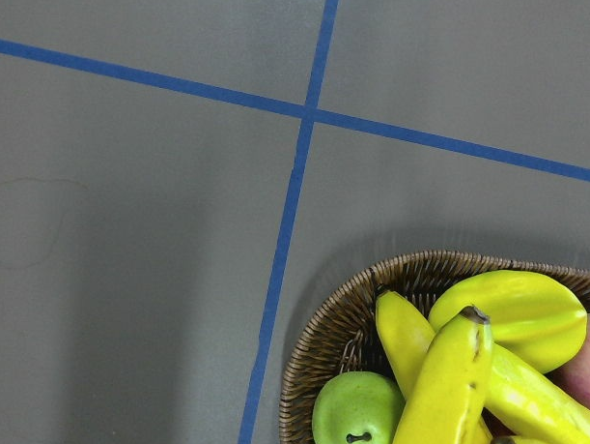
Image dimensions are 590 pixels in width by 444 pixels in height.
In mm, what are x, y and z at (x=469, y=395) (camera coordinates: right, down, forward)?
(92, 91, 236)

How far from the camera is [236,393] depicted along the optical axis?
347 millimetres

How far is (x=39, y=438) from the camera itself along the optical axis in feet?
1.099

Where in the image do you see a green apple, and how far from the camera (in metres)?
(359, 413), 0.278 metres

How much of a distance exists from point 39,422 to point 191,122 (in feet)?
0.838

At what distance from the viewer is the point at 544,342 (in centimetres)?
28.7

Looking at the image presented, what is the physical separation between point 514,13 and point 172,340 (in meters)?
0.377

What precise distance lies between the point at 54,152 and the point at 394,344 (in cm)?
28.4

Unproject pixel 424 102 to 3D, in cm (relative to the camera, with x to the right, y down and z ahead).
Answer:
(10.3, -9.6, 35.6)

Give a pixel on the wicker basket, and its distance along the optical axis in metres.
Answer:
[341, 313], 0.328 metres

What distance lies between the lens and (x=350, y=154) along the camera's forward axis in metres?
0.352

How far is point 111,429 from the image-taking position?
33.9 cm

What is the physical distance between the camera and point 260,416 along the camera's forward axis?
348 mm

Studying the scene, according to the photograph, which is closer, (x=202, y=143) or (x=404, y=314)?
(x=404, y=314)

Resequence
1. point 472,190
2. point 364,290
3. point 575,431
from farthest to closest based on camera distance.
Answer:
point 472,190
point 364,290
point 575,431

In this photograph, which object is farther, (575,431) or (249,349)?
(249,349)

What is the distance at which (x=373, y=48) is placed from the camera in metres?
0.352

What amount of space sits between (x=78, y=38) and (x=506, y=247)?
0.372m

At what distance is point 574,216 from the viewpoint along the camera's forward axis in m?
0.366
